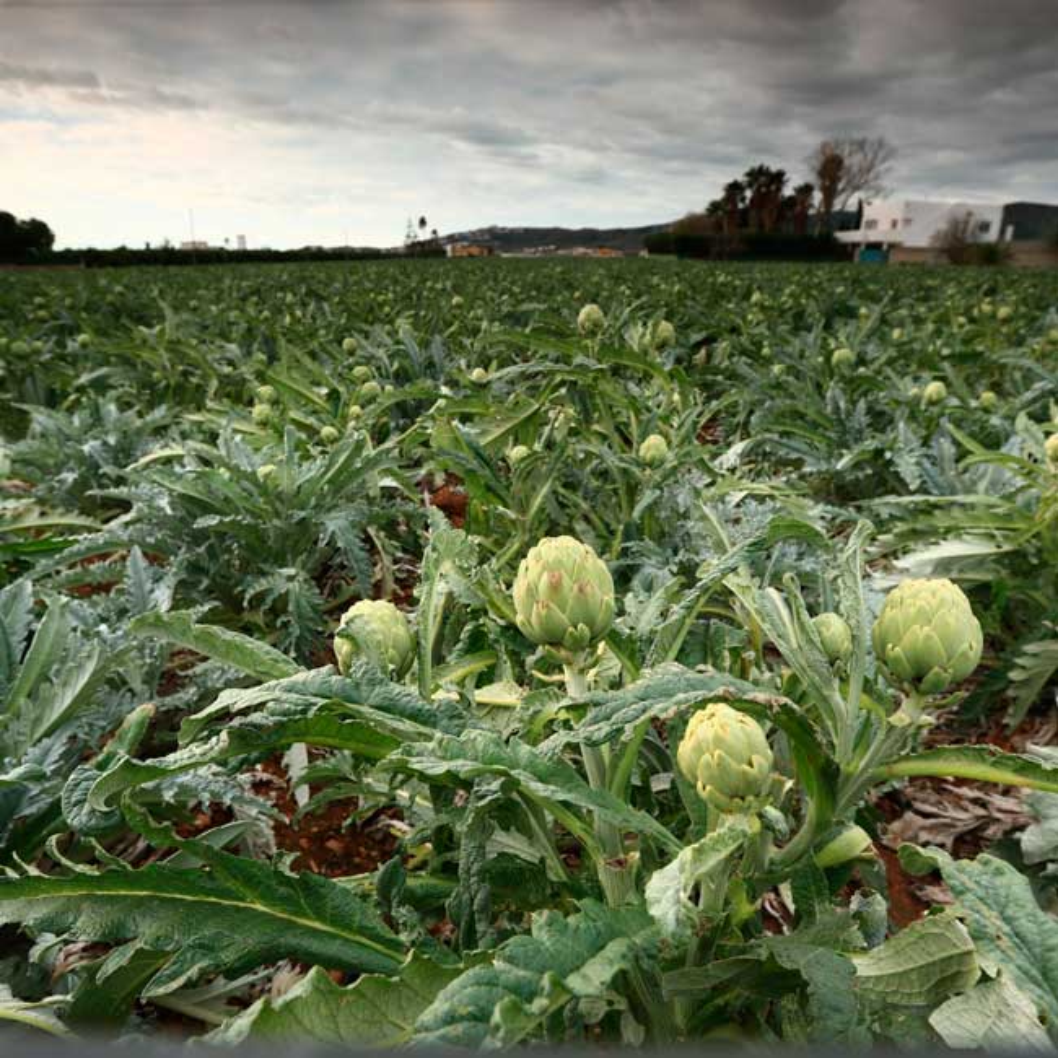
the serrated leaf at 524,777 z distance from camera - 88.7 cm.
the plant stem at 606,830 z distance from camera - 101.7 cm.
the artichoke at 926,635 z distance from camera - 92.3 cm.
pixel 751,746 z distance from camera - 88.7 cm.
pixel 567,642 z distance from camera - 98.2 cm.
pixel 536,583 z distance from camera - 98.8 cm.
